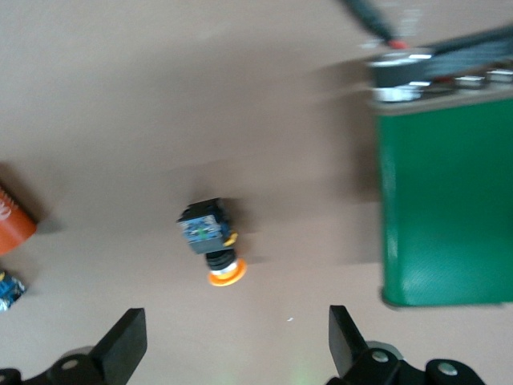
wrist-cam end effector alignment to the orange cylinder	Left by 227 millimeters, up by 22 millimeters
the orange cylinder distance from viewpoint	302 millimeters
